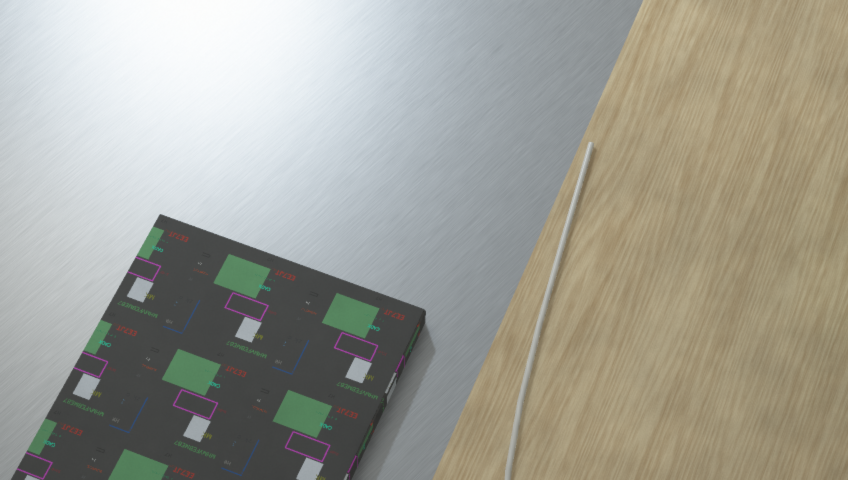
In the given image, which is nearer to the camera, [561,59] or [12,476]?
[12,476]

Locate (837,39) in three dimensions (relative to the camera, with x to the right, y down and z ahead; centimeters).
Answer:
(25.4, -12.3, 136.6)

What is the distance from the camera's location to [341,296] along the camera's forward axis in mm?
1249

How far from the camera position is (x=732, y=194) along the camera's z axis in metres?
1.305

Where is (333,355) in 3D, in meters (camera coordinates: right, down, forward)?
(-0.050, 0.064, 1.229)

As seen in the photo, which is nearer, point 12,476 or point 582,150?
point 12,476

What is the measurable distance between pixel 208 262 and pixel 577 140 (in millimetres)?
235

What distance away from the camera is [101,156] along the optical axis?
51.74 inches

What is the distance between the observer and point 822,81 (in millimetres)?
1349

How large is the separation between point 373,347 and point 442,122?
0.168m

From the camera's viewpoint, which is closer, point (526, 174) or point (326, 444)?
point (326, 444)

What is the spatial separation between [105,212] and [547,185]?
25.9 centimetres

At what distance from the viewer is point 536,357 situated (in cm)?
124.5

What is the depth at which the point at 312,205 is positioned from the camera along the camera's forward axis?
129.8cm

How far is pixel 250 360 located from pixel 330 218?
0.111 meters

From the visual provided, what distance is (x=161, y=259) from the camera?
126.1 centimetres

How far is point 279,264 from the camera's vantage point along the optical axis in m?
1.260

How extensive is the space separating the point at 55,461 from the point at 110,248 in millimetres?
145

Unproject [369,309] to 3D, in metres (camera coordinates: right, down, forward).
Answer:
(-0.031, 0.039, 1.245)

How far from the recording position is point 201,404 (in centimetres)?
121.2

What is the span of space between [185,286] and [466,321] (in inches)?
6.30
